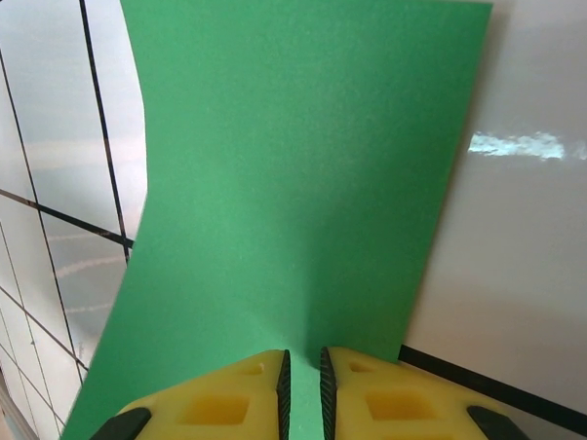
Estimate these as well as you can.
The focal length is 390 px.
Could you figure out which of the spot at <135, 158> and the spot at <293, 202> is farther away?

the spot at <135, 158>

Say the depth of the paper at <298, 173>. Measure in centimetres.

about 8.5cm

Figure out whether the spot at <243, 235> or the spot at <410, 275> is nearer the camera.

the spot at <410, 275>

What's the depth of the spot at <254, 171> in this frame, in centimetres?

about 9.4cm

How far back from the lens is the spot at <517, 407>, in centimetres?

about 6.6cm

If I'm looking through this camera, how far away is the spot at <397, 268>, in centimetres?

about 7.5cm

